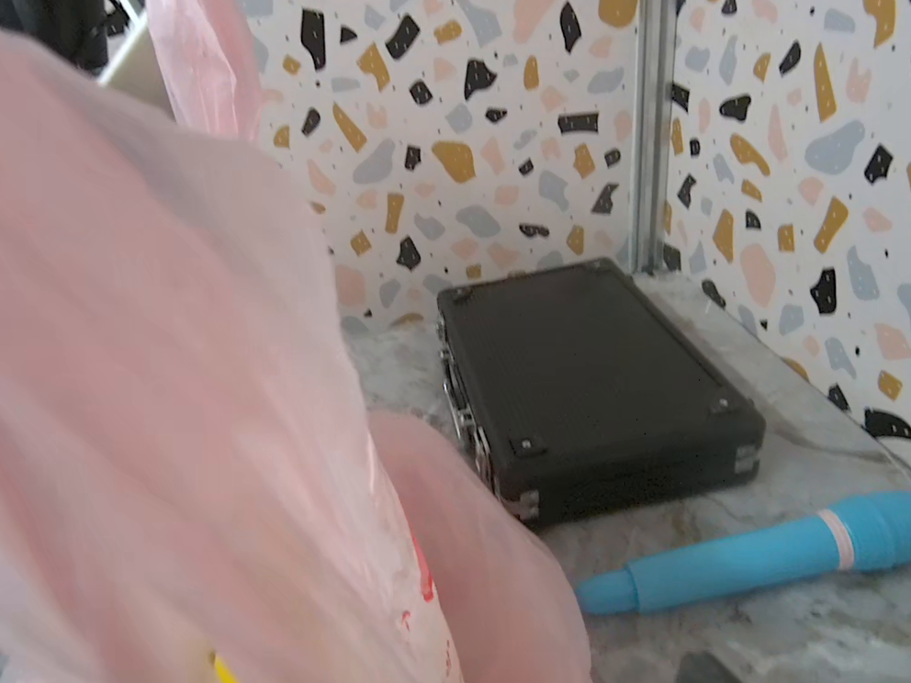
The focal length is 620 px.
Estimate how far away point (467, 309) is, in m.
0.65
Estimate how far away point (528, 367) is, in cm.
54.8
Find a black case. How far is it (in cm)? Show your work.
Location: (600, 417)
Endpoints: (453, 416), (710, 363)
Apparent span = sqrt((710 - 453)^2 + (416 - 363)^2) = 262 px
Real span ≈ 22.0 cm
Distance from the camera = focal length * real span / apparent span = 620 * 22.0 / 262 = 52.1 cm
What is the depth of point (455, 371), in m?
0.60
